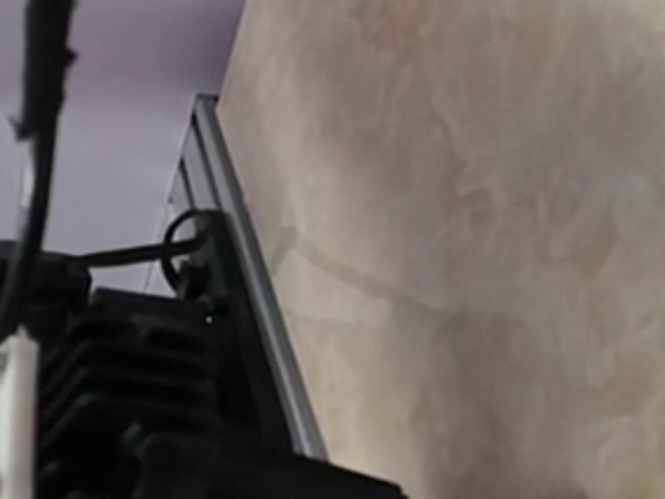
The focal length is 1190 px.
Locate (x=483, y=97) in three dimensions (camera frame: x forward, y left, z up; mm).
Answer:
(341, -43, 43)

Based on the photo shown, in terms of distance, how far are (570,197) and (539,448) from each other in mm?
61

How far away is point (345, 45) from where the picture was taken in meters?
0.464

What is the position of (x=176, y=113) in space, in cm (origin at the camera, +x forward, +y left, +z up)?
(72.0, 9.4, 8.3)

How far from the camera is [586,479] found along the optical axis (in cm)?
26.2

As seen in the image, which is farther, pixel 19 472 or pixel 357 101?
pixel 357 101

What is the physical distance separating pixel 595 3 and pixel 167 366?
0.154 m

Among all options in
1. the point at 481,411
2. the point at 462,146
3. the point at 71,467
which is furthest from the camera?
the point at 462,146

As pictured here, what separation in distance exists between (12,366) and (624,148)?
14.6 cm

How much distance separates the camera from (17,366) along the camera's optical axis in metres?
0.200

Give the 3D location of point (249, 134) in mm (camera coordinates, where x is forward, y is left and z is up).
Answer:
(581, 40, 56)

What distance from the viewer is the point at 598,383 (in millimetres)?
264

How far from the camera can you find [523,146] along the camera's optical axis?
0.315 meters

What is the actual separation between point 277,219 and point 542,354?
242 mm

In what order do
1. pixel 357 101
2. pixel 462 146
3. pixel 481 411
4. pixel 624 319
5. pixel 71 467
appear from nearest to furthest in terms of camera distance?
pixel 71 467 → pixel 624 319 → pixel 481 411 → pixel 462 146 → pixel 357 101

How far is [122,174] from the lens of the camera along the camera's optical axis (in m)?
0.742

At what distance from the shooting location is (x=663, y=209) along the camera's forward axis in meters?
0.251

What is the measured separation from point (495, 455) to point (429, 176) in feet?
0.329

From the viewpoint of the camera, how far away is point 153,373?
19.4 centimetres

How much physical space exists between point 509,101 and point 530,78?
1.2 cm

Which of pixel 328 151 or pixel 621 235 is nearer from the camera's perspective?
pixel 621 235

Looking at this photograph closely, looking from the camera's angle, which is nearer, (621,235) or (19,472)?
(19,472)

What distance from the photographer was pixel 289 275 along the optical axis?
487 millimetres
